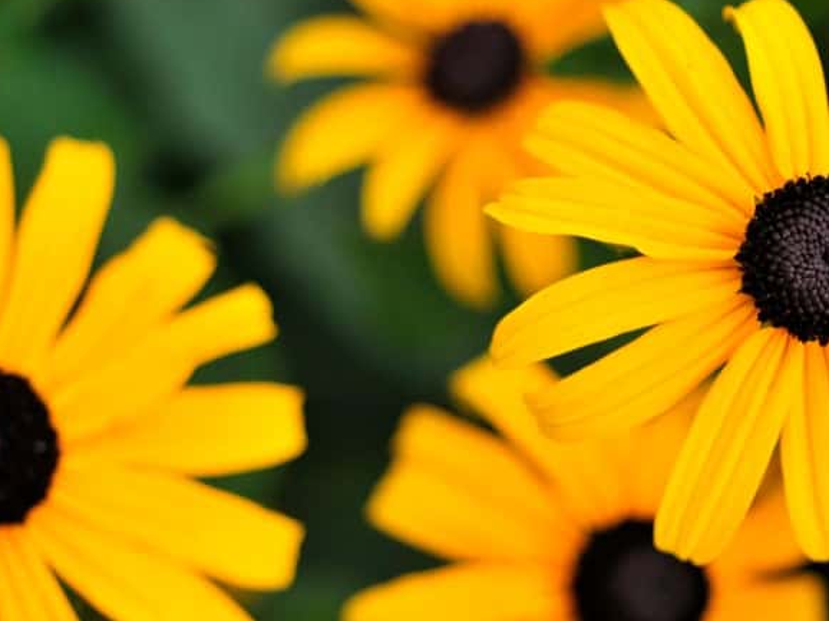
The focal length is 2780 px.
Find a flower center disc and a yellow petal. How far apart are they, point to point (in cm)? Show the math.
Flower center disc: pixel (821, 258), depth ≈ 27.8 cm
Yellow petal: pixel (607, 306), depth ≈ 27.9 cm
Difference across the image ≈ 2.2 cm
Depth difference = 27.9 − 27.8 = 0.1 cm
Total distance = √(difference across the image² + depth difference²) = √(2.2² + 0.1²) = 2.2 cm
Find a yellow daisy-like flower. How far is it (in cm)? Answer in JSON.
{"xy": [812, 267], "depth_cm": 27.9}
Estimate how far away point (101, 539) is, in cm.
30.6
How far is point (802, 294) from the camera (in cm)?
28.0
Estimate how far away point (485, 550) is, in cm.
34.9
